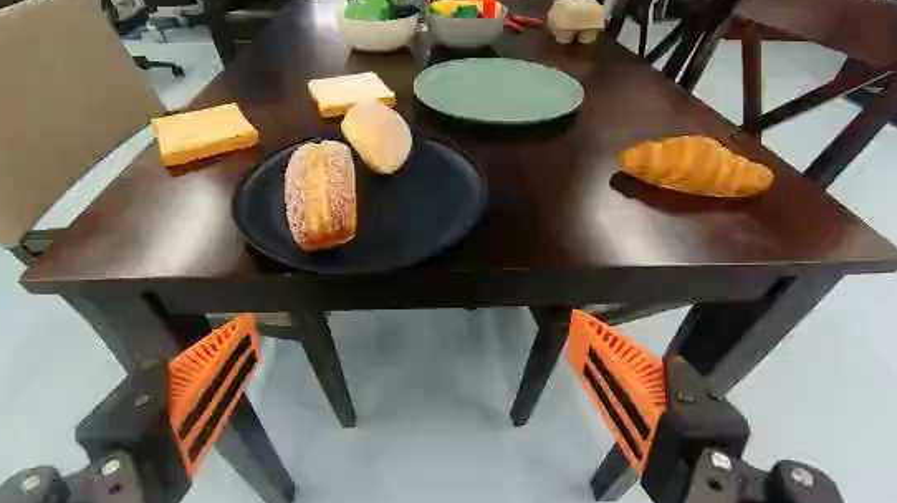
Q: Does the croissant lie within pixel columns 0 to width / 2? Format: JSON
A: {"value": "no"}
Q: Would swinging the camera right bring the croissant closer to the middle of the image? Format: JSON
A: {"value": "yes"}
